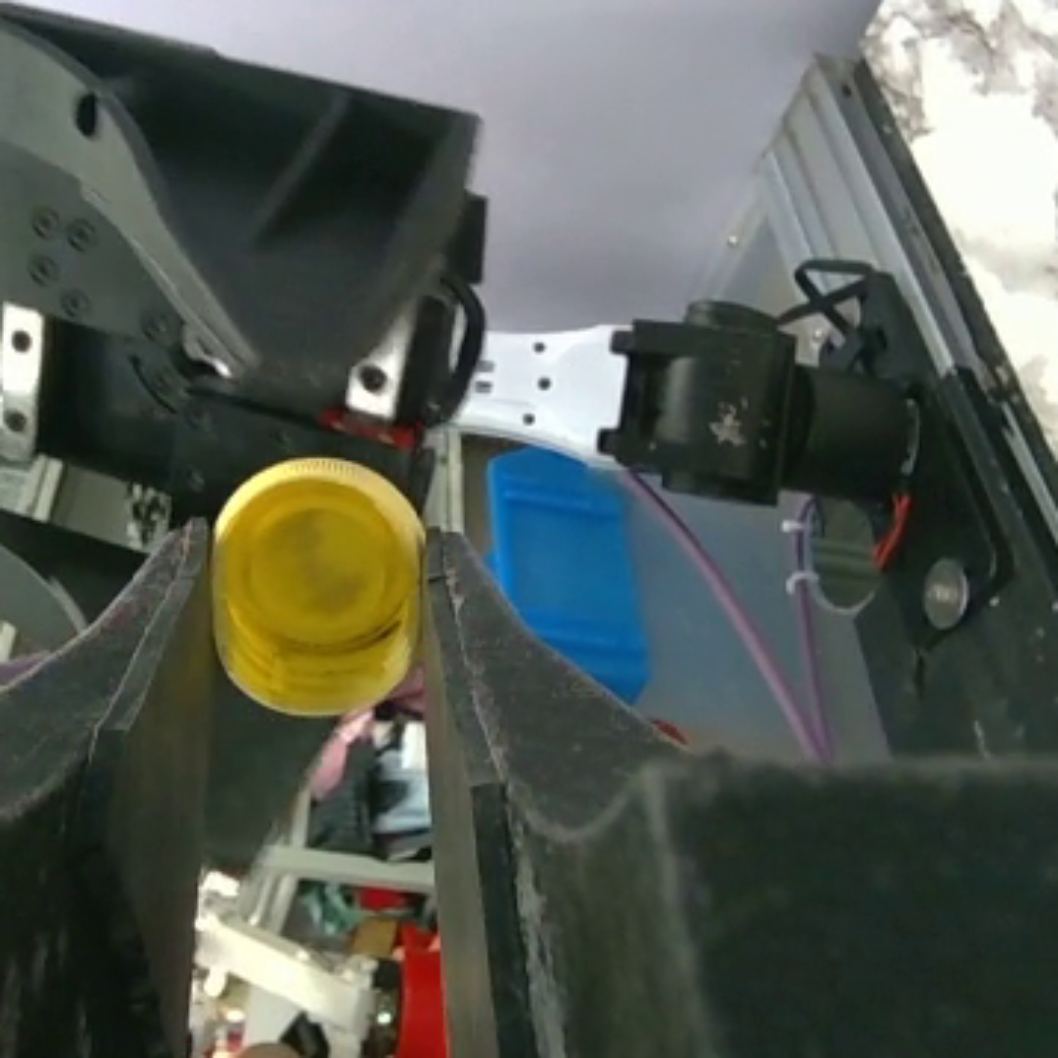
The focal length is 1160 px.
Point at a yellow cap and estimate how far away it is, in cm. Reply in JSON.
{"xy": [320, 539], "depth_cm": 14.5}
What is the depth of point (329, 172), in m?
0.195
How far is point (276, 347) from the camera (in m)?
0.171
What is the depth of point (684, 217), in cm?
83.4
